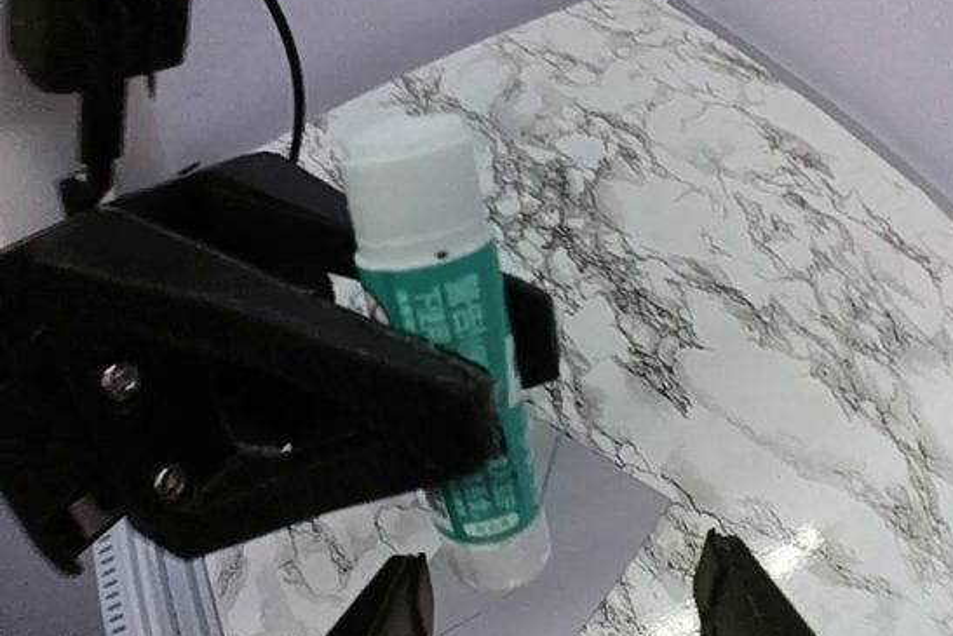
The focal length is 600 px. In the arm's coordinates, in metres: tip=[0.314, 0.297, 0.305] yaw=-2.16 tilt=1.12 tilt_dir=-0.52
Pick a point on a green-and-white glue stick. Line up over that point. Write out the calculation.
Green-and-white glue stick: pixel (427, 258)
Spot straight below the gripper: (549, 582)
Gap right in the picture ≈ -0.008 m
Gap up in the picture ≈ 0.030 m
Picture right, in the arm's axes = (cos(yaw), sin(yaw)) = (cos(-2.16), sin(-2.16)) = (-0.556, -0.831)
Picture up, in the arm's axes = (-sin(yaw), cos(yaw)) = (0.831, -0.556)
Move = gap right × picture right + gap up × picture up = -0.008 × (-0.556, -0.831) + 0.030 × (0.831, -0.556) = (0.029, -0.010) m
Target = tip + move = (0.314, 0.297) + (0.029, -0.010) = (0.343, 0.287) m
Distance to move = √(0.029² + (-0.010)²) = 0.031 m
Already lined up (within 0.02 m)? 0.031 ≥ 0.02, so no
